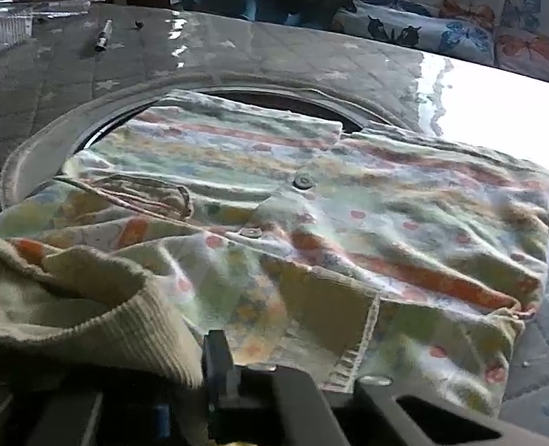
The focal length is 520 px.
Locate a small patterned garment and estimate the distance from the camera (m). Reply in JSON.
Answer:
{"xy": [326, 208], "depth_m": 0.330}

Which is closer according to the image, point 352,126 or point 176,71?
point 352,126

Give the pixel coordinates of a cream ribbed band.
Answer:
(45, 298)

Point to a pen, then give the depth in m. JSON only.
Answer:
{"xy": [102, 40], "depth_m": 0.601}

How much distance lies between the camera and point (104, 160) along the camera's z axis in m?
0.370

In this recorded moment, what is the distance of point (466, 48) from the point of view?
1.647 m

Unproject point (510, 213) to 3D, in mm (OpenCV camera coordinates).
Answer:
(155, -6, 317)

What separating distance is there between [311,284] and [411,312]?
0.164ft

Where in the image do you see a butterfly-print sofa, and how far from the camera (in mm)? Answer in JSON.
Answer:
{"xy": [500, 10], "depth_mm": 1662}

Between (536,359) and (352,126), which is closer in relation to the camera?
(536,359)

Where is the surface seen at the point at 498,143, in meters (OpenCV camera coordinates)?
(0.195, -0.066, 0.418)

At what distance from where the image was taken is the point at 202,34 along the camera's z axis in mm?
642

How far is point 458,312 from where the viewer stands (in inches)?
9.09

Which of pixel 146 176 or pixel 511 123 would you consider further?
pixel 511 123

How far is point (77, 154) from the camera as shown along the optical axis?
36.8 centimetres

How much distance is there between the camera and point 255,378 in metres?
0.100

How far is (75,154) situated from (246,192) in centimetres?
13.7

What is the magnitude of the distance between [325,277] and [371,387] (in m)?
0.157

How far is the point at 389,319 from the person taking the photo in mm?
235

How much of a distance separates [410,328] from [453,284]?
4.8cm

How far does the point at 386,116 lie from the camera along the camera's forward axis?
17.64 inches
